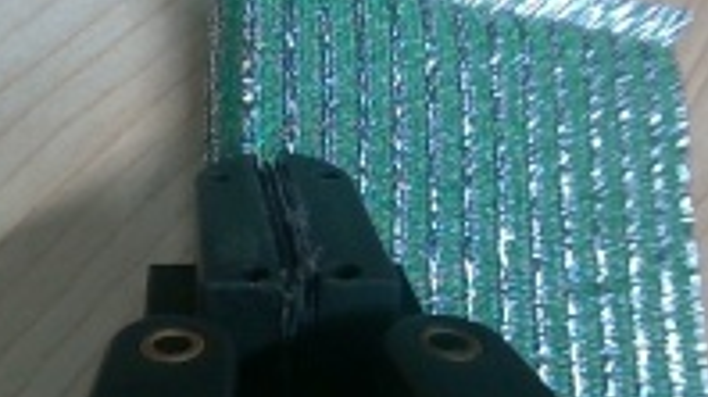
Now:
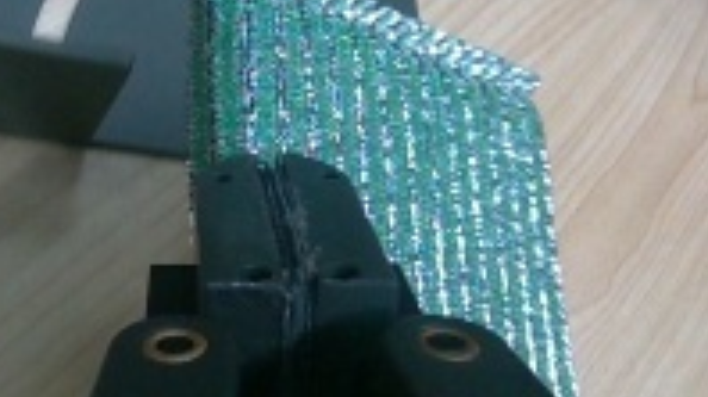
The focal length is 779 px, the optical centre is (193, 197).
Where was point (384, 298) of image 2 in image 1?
on the gripper
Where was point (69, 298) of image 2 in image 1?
out of view
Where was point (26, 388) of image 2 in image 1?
[132, 103]
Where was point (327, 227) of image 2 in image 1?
on the gripper
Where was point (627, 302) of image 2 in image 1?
out of view
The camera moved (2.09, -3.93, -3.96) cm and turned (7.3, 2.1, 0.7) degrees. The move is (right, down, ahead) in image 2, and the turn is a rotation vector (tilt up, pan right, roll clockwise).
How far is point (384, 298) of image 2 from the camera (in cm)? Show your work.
Match in image 1: it moves with the camera, so can't triangulate
Depth by eye ≈ 8.0 cm
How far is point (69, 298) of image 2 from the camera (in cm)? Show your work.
Match in image 1: out of view, so can't triangulate
Depth by eye ≈ 17.4 cm
